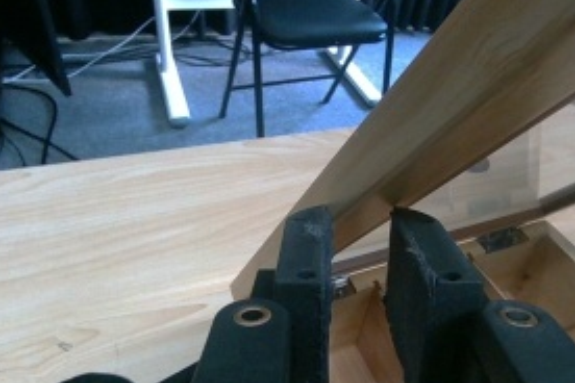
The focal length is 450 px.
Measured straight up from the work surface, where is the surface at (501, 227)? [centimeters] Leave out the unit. 7.5
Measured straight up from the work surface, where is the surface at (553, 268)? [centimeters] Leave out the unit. 5.8
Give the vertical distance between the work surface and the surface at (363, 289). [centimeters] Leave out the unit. 7.3
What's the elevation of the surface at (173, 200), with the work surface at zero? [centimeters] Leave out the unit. 0.0
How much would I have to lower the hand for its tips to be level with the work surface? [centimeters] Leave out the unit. 19.2
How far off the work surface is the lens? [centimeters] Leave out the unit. 27.4
